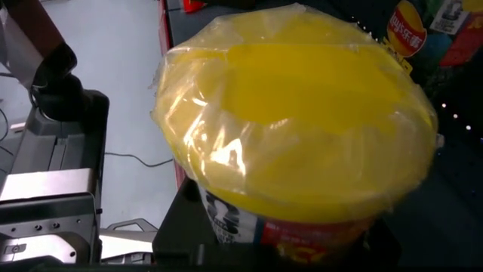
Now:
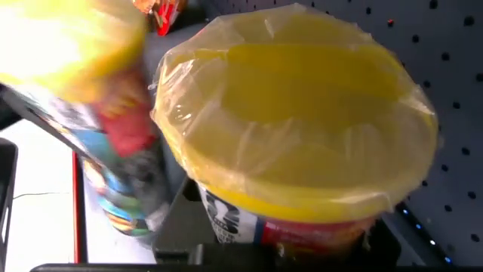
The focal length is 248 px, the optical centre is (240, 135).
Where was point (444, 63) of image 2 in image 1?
out of view
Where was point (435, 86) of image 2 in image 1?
out of view
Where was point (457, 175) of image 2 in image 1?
out of view
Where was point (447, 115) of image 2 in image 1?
out of view
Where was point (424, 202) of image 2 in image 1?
out of view
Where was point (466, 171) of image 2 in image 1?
out of view
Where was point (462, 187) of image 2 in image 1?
out of view
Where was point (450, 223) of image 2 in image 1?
out of view
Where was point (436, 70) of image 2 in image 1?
out of view
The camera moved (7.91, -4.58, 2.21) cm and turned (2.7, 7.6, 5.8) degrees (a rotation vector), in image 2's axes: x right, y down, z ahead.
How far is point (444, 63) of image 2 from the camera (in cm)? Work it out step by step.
In image 1: out of view, so can't triangulate
Depth ≈ 16.8 cm
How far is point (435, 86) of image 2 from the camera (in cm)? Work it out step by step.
In image 1: out of view, so can't triangulate
Depth ≈ 17.9 cm
